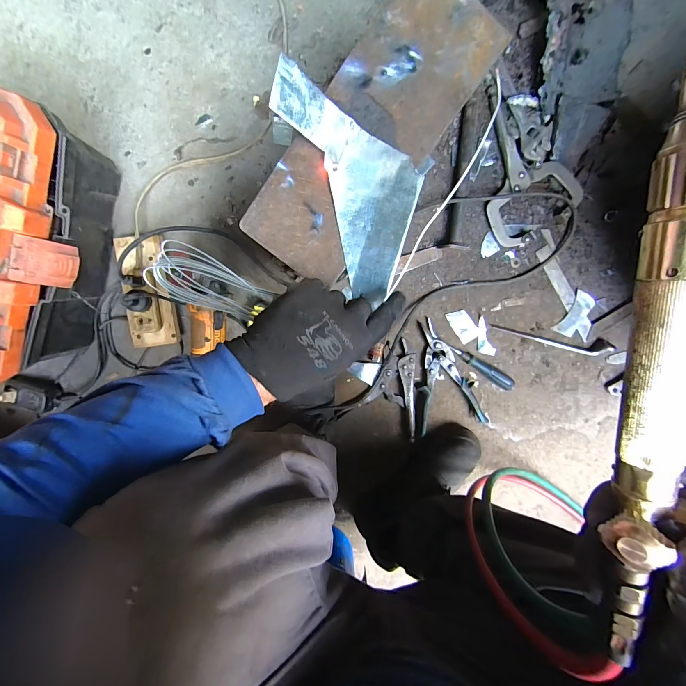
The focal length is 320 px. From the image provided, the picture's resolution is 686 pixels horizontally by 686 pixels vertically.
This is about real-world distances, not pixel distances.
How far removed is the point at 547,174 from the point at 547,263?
15.7 cm

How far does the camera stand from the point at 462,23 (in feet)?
1.027

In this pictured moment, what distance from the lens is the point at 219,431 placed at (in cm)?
26.0

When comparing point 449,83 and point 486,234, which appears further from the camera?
point 486,234

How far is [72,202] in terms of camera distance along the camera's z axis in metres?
0.460

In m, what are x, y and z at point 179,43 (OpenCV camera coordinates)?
(-0.280, -0.515, 0.542)

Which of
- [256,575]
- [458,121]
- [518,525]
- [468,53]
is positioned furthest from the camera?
[458,121]

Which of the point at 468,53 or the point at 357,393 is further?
the point at 357,393

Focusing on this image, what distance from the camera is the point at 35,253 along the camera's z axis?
42.4 cm

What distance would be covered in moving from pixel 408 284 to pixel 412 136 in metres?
0.300

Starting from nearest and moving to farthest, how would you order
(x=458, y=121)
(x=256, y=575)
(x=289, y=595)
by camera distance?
(x=256, y=575)
(x=289, y=595)
(x=458, y=121)

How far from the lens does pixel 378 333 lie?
11.67 inches

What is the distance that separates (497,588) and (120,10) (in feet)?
3.329

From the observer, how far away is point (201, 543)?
0.596ft

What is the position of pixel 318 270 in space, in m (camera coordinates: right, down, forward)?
(-0.028, -0.082, 0.359)

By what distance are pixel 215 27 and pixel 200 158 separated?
8.31 inches

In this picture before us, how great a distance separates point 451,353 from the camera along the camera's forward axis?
24.35 inches

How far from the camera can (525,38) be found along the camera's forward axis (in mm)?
534

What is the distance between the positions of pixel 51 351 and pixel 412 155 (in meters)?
0.625

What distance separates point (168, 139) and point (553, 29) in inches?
25.43

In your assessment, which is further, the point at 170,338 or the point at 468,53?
the point at 170,338

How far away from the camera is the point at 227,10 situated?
1.753 feet

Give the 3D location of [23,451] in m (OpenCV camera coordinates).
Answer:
(-0.215, 0.073, 0.212)
